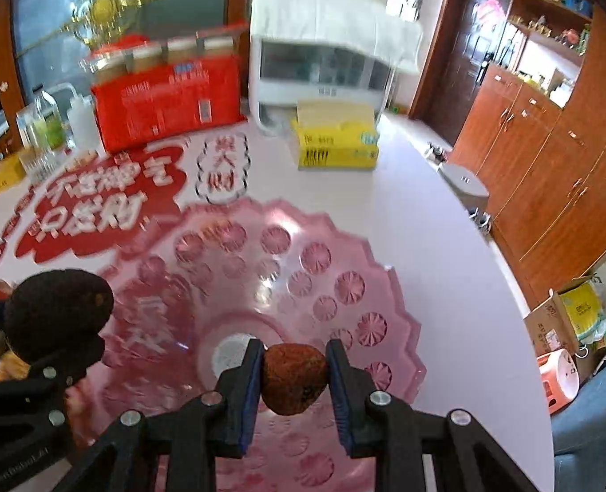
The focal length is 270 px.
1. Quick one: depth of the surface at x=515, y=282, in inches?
Around 52.0 in.
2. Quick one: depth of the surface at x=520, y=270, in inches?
Around 51.6 in.
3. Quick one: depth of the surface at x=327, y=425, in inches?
Around 6.7 in.
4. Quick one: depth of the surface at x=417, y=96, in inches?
Around 100.4 in.
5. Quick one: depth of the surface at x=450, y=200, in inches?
Around 17.0 in.
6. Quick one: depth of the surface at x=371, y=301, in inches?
Around 8.8 in.
